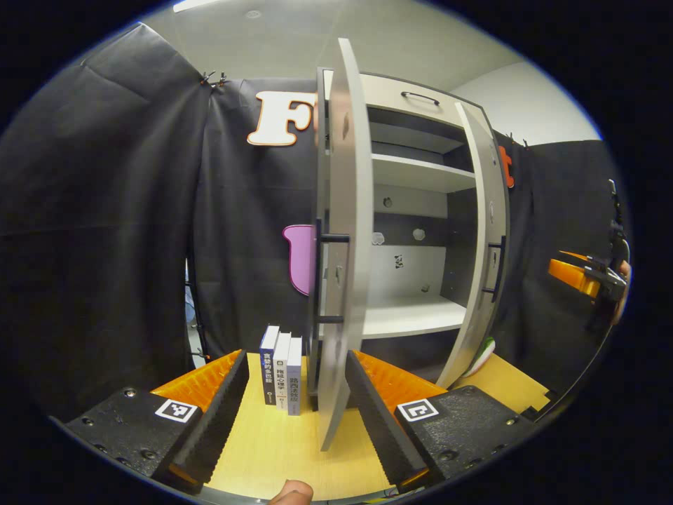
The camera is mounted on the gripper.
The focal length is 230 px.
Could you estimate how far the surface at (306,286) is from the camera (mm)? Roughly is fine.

817 millimetres

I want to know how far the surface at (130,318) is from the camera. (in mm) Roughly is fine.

364 millimetres

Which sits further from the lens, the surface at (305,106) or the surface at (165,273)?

the surface at (305,106)

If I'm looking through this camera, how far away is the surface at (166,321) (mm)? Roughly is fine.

506 millimetres

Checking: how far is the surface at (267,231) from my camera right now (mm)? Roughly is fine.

764 millimetres

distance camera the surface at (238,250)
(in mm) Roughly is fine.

744 millimetres

